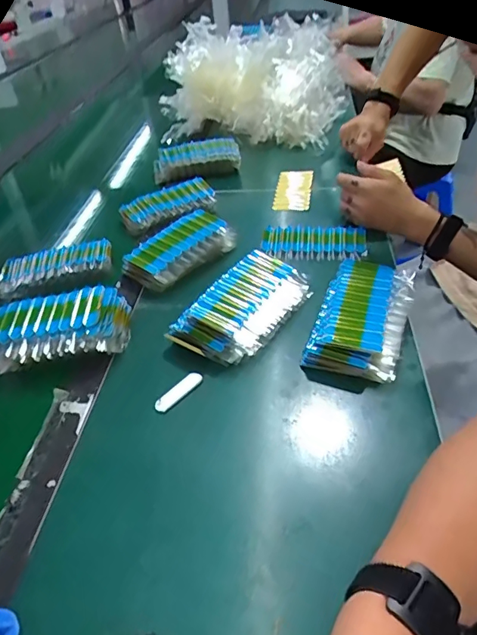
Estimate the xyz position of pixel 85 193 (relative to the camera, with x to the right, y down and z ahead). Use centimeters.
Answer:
(-80.6, -65.5, 249.1)

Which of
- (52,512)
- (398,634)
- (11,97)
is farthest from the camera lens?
(11,97)

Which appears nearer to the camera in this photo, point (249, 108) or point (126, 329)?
point (126, 329)

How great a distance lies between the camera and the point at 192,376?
0.518 m

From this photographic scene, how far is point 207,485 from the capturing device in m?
0.414

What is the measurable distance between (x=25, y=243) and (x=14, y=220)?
12.8cm

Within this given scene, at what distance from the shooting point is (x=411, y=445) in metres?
0.436

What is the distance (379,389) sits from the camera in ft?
1.583

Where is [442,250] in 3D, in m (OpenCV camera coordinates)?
(0.311, -0.102, 0.720)

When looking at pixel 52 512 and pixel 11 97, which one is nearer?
pixel 52 512

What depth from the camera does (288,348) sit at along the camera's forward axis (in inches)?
21.66

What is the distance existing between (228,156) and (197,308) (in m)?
0.463

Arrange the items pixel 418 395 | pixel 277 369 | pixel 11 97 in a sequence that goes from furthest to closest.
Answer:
pixel 11 97
pixel 277 369
pixel 418 395

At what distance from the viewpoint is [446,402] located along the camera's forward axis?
77.4cm

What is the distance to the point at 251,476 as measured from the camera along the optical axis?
1.385 feet

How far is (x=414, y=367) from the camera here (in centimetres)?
49.9

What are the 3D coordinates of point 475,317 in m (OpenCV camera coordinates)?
(0.420, -0.001, 0.837)

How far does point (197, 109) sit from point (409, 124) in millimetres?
766

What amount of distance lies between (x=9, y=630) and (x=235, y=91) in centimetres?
100.0

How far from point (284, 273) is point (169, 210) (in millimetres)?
280

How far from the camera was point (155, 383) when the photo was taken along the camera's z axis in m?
0.528

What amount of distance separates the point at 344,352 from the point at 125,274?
0.339 metres

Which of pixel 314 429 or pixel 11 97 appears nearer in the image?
pixel 314 429
